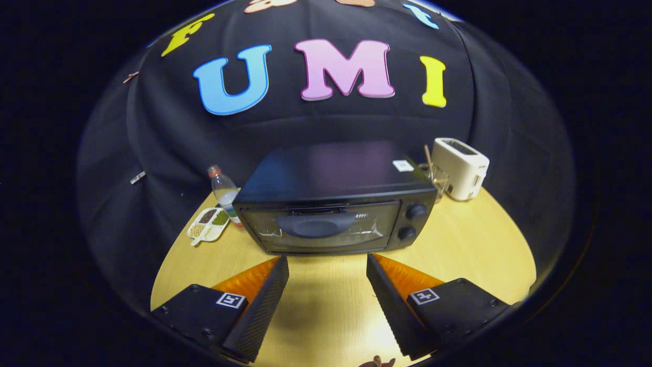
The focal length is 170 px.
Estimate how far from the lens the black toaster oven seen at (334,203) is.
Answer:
8.5 in
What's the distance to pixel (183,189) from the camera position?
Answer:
25.3 in
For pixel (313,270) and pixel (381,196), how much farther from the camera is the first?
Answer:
2.4 in
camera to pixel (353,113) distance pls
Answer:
24.3 in
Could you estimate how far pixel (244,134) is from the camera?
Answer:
24.9 in
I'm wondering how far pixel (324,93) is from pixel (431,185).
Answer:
21.6 in
